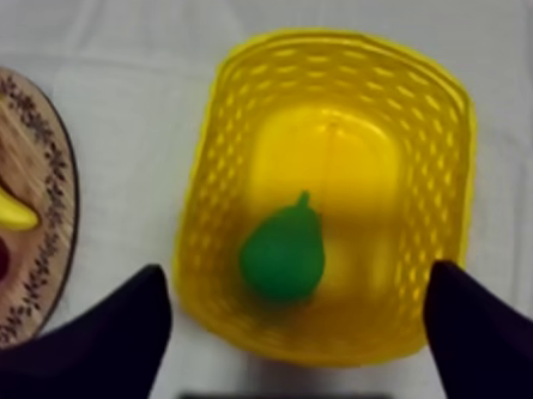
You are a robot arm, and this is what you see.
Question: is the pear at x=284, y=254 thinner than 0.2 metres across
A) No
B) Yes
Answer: B) Yes

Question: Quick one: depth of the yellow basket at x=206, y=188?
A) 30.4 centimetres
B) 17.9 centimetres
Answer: A) 30.4 centimetres

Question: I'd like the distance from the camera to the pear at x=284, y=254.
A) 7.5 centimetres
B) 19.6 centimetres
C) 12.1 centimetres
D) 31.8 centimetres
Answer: D) 31.8 centimetres

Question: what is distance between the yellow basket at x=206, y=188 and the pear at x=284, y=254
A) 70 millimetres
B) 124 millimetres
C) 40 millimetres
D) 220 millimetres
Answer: A) 70 millimetres

